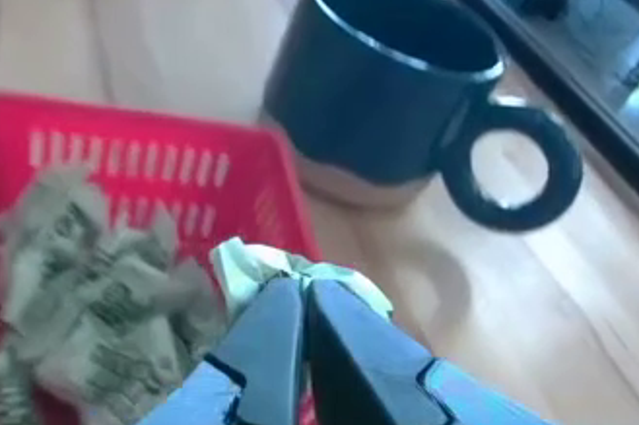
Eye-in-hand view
The dark blue mug measures 0.15 m across.
The camera sees the dark blue mug at a depth of 0.28 m.
The distance separating the dark blue mug at column 383, row 105 and the red basket at column 197, row 167 is roughly 0.09 m.
The red basket lies at roughly 0.25 m from the camera.
